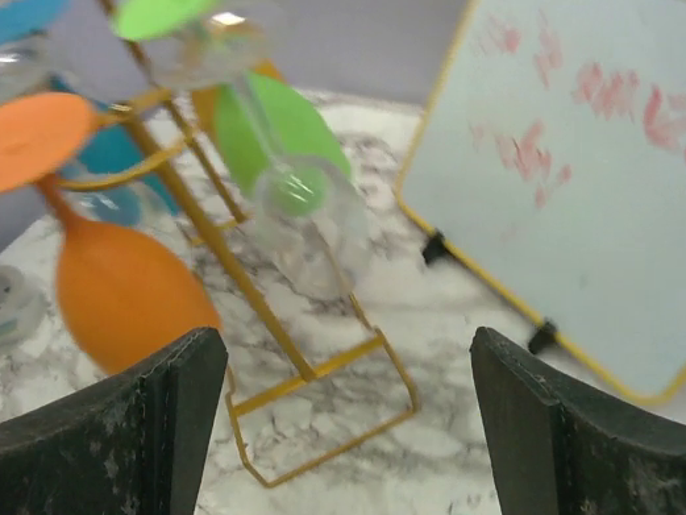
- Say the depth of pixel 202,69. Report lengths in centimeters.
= 23.4
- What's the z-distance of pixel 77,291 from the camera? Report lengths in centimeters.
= 28.0
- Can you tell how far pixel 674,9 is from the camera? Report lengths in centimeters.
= 36.6
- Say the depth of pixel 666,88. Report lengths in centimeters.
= 37.2
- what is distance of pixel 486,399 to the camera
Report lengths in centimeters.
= 12.8
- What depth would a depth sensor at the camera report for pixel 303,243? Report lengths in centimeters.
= 31.7
